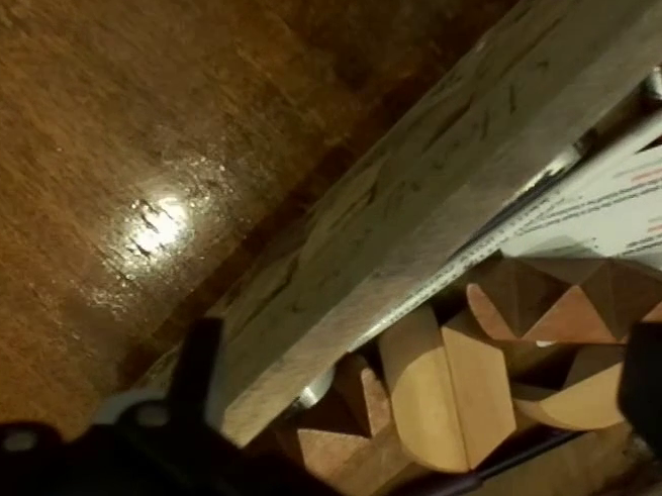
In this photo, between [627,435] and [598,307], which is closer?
[598,307]

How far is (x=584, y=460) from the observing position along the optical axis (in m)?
0.314

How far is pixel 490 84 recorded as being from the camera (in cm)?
20.8

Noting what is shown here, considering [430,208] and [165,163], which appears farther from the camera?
[165,163]

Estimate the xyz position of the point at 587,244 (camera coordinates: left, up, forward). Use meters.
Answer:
(-0.095, 0.001, 0.282)

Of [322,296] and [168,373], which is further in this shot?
[168,373]

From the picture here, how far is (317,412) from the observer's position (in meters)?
0.289

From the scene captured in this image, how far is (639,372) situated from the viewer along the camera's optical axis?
0.156 meters

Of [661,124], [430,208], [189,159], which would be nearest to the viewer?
[430,208]

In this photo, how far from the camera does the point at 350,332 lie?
0.588 feet

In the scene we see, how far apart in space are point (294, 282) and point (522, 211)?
9.6cm

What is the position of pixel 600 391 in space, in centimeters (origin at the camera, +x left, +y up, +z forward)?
(-9.9, -5.3, 28.1)

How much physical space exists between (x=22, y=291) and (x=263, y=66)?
13.3 cm

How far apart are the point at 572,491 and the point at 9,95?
0.911 ft

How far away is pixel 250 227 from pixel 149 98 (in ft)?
0.203

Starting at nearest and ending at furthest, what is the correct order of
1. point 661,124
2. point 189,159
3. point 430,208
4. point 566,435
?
point 430,208, point 661,124, point 189,159, point 566,435

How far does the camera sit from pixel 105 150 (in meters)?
0.278

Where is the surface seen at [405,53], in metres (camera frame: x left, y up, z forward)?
(-0.027, 0.070, 0.272)

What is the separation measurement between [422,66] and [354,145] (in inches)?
1.49

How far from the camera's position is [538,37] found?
205 millimetres

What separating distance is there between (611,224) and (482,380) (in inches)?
2.90

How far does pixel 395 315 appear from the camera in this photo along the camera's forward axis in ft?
0.932

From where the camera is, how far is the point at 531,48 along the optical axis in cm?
20.2
